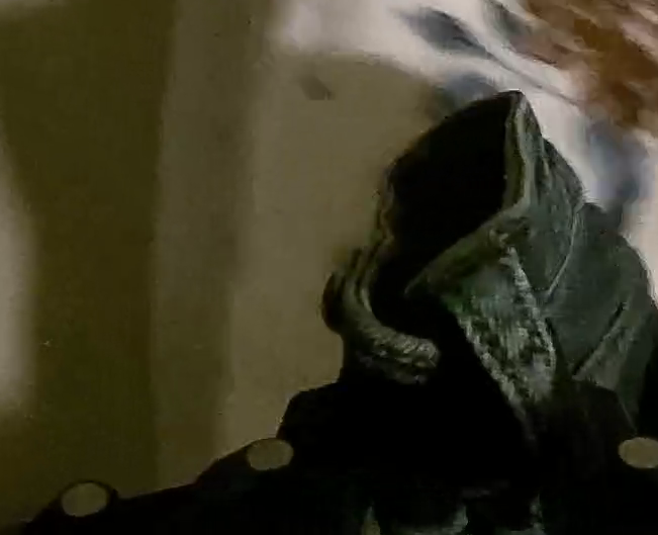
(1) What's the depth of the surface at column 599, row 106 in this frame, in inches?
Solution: 9.4 inches
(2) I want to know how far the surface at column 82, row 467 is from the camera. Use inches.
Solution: 20.8 inches
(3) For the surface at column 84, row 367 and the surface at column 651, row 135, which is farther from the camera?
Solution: the surface at column 84, row 367
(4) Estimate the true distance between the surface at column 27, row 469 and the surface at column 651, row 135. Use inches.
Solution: 22.0 inches
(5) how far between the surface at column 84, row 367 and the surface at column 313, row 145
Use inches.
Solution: 16.3 inches
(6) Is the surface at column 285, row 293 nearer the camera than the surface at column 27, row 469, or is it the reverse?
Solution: the surface at column 285, row 293
